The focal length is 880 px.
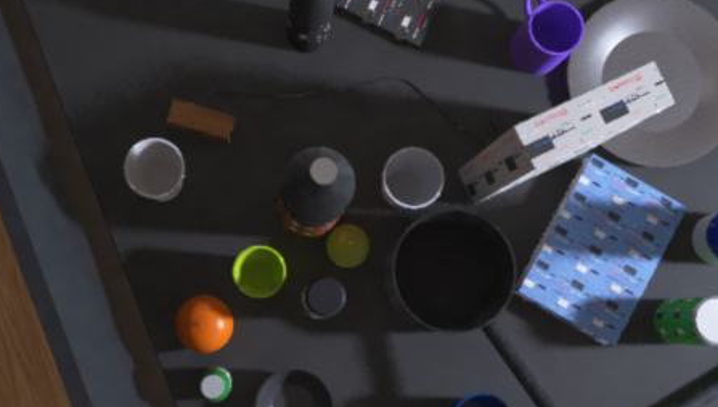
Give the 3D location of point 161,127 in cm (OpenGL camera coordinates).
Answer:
(-28.9, 11.1, -127.8)

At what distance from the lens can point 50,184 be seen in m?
1.138

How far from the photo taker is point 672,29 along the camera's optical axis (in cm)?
138.4

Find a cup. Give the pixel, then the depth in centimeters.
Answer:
(155, 169), 126.4 centimeters

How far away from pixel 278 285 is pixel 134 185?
0.775 feet

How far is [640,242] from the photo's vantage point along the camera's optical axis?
4.268ft

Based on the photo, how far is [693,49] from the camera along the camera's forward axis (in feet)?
4.542

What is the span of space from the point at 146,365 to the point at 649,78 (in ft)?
2.774

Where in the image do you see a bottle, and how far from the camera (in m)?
[315,192], 1.009 m

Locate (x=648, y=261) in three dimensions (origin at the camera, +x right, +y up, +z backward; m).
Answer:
(0.414, -0.084, -1.298)

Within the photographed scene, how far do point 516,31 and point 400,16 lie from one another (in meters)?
0.175

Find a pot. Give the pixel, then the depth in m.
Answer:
(461, 287), 1.292 m

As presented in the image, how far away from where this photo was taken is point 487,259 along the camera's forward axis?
1.302 meters

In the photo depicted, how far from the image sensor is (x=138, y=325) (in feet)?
4.815

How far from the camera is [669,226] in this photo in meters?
1.309

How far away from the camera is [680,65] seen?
138.0cm
